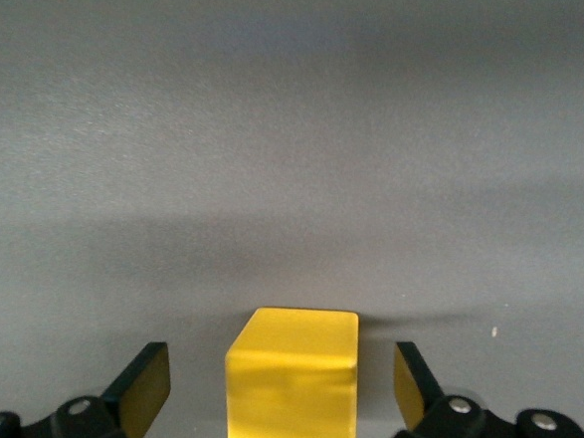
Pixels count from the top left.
So how far away from us is the point at <561, 45> in this picture (centimetres)?
Answer: About 16.4 centimeters.
Could you work out the distance between the point at <337, 74> and the point at <359, 149> (centimetres)?
Answer: About 3.5 centimeters.
What is the depth value of the point at <567, 108> (centimetres)?
Answer: About 16.7 centimeters.
